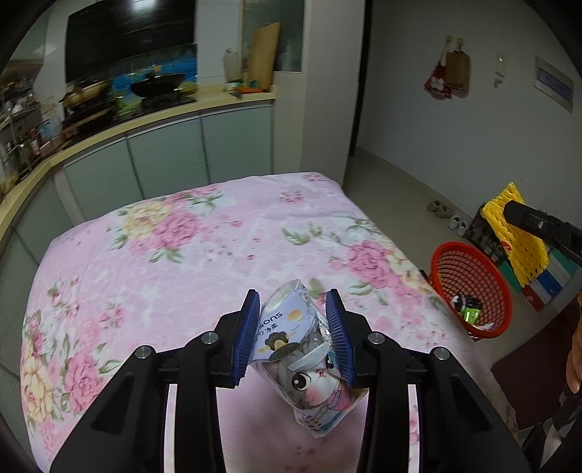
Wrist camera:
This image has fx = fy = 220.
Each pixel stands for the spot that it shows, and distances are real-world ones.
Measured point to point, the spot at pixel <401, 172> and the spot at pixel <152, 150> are 84.5 inches apart.
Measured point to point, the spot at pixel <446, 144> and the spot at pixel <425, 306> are 76.3 inches apart.
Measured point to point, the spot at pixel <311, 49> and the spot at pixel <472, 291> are 39.1 inches apart.
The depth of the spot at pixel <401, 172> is 79.5 inches.
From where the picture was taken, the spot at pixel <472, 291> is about 14.4 inches away.
